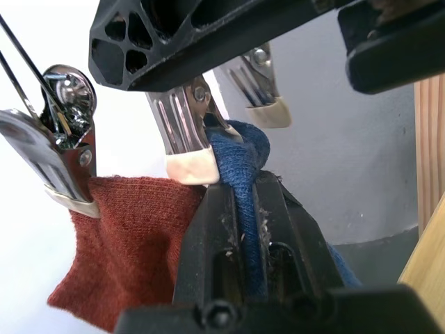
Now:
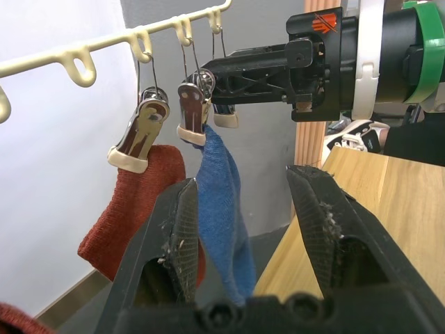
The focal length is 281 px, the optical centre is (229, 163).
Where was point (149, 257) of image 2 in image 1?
on the gripper
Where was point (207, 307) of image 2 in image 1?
on the gripper
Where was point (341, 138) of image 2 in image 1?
out of view
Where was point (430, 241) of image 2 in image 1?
out of view
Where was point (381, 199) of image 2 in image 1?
out of view
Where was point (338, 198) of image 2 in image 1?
on the gripper
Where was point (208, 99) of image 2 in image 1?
moved
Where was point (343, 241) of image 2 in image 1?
on the gripper
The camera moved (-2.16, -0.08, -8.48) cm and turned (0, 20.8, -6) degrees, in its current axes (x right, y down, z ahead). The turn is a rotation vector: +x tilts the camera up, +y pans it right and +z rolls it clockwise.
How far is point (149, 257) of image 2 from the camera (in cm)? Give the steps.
Same point in image 1: it moves with the camera, so can't triangulate
Estimated depth ≈ 6.5 cm
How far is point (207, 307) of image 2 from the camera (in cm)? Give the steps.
Same point in image 1: it moves with the camera, so can't triangulate
Estimated depth ≈ 5.8 cm
